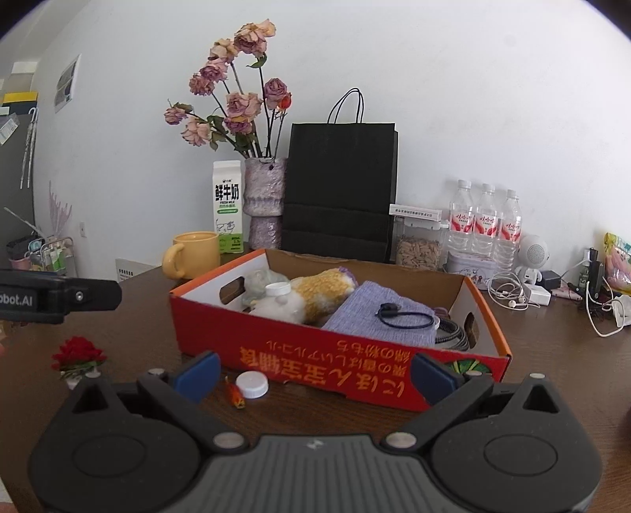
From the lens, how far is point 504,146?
54.4cm

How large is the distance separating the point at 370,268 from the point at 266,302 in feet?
0.604

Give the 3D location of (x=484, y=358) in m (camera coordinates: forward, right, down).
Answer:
(0.198, 0.133, 0.058)

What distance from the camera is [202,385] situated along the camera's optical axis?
4.13 inches

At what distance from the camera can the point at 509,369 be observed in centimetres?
29.1

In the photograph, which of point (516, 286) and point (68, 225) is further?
point (68, 225)

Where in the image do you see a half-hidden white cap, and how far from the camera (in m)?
(252, 385), 0.252 m

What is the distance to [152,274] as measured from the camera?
546 millimetres

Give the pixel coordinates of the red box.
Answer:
[316,351]

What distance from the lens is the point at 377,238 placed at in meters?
0.621

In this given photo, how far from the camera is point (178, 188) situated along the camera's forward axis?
0.915 metres

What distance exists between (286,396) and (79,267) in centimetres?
185.4

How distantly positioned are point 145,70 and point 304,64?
770 mm

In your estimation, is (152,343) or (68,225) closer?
(152,343)

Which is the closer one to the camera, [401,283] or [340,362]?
[340,362]

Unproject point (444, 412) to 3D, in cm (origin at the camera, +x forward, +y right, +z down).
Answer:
(6.4, 3.3, 3.2)

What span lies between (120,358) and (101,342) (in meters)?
0.057

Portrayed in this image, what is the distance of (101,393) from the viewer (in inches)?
2.49

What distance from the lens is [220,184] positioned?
2.143ft
